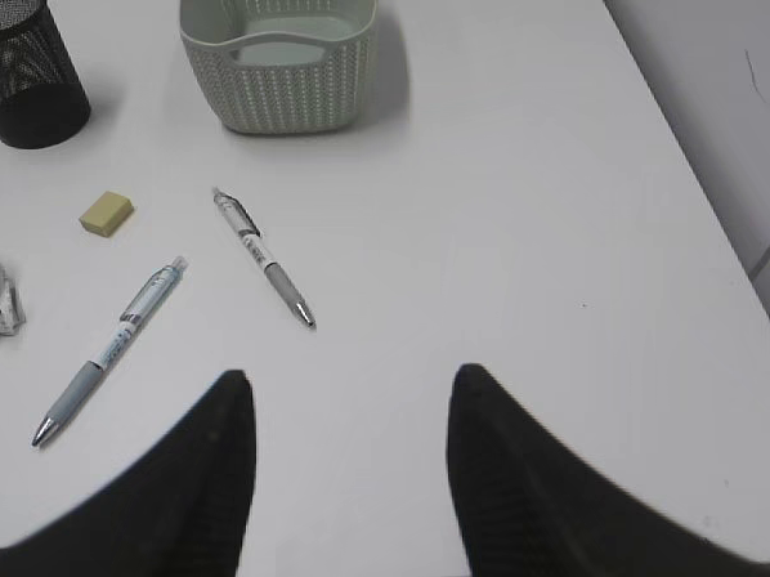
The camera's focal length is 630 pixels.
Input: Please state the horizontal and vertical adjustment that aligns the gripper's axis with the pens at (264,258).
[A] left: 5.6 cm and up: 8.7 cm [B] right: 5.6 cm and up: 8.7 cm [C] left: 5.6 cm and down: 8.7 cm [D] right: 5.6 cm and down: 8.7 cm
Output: C
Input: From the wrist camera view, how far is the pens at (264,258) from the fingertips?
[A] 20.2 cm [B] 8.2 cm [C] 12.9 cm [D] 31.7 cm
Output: D
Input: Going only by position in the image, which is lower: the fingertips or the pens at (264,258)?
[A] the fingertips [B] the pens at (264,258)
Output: A
